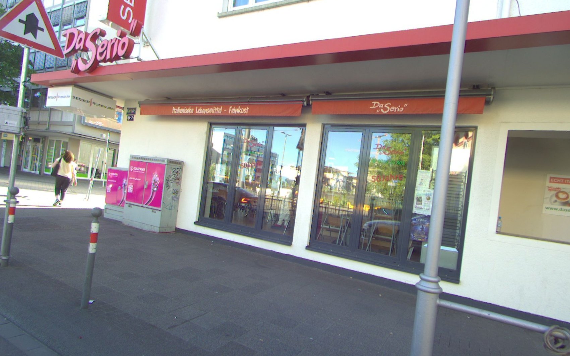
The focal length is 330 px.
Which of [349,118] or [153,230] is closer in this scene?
[349,118]

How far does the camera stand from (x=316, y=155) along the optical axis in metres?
6.47

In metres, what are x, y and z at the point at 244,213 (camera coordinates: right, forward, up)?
(-1.52, 12.48, -1.30)

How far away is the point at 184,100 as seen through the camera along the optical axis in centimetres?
793

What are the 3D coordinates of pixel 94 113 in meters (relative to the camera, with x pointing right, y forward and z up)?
(-5.18, 9.16, 1.69)

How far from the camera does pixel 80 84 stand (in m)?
8.53

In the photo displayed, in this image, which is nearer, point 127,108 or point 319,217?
point 319,217

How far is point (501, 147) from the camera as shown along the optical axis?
4941 millimetres

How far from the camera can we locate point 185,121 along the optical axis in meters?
8.40

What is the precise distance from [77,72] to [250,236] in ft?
18.1

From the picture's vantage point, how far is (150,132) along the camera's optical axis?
9.04 metres

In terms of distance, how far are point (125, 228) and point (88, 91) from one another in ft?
12.6

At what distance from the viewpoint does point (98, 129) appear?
1032 inches

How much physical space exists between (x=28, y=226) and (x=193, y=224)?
334cm

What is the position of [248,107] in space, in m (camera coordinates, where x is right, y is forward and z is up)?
(-0.77, 6.94, 1.42)

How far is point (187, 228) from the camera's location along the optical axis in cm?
806

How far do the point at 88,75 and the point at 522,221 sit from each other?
974cm

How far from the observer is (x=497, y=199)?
489 cm

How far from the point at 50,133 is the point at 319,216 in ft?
78.0

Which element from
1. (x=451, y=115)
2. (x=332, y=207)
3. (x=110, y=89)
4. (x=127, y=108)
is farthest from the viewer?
(x=127, y=108)

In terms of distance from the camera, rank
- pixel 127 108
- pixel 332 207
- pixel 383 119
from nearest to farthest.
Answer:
pixel 383 119, pixel 332 207, pixel 127 108

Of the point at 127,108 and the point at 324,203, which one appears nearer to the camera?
the point at 324,203

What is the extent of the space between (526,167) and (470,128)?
2223 millimetres
